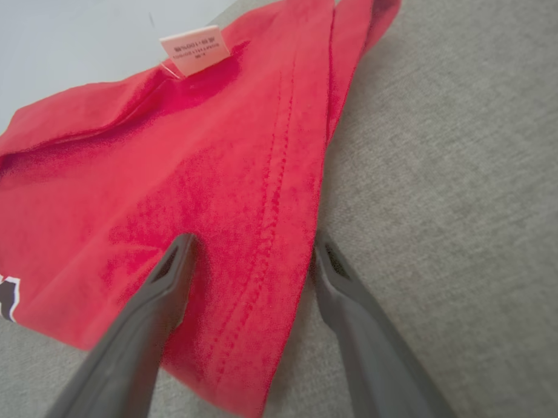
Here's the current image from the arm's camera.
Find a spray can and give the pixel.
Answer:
There isn't a spray can in this view.
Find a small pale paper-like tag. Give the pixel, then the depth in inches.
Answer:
(197, 48), 5 inches
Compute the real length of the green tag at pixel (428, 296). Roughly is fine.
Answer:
No green tag in view, so I can't say.
